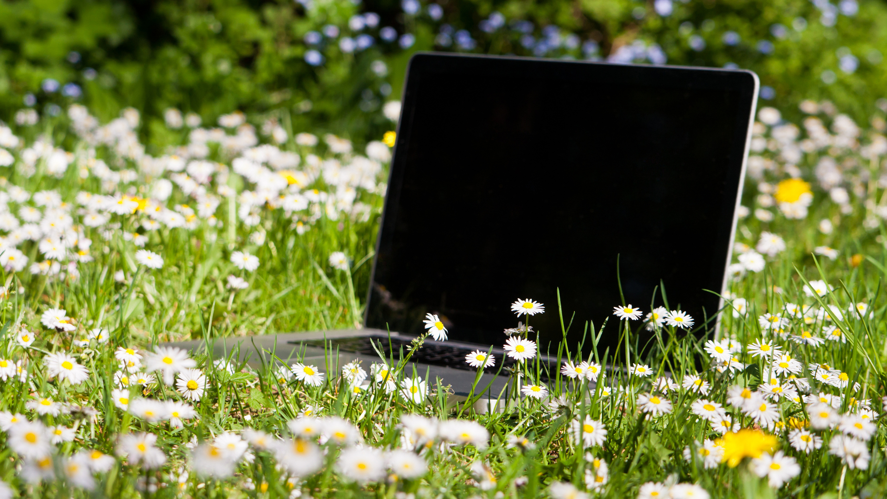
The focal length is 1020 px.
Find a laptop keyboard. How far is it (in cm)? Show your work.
Pixel: (421, 354)
Opposite edges: (307, 340), (554, 367)
Apparent size = sqrt((554 - 307)**2 + (367 - 340)**2) = 248 px
Real size ~ 16.4 cm
Distance = focal length * real size / apparent size = 1020 * 16.4 / 248 = 67.5 cm
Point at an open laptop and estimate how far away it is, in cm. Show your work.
Pixel: (547, 204)
Opposite edges: (184, 346), (751, 115)
Apparent size = sqrt((751 - 184)**2 + (346 - 115)**2) = 612 px
Real size ~ 41.5 cm
Distance = focal length * real size / apparent size = 1020 * 41.5 / 612 = 69.2 cm
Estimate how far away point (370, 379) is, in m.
0.614
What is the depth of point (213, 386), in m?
0.604
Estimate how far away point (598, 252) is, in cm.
67.5
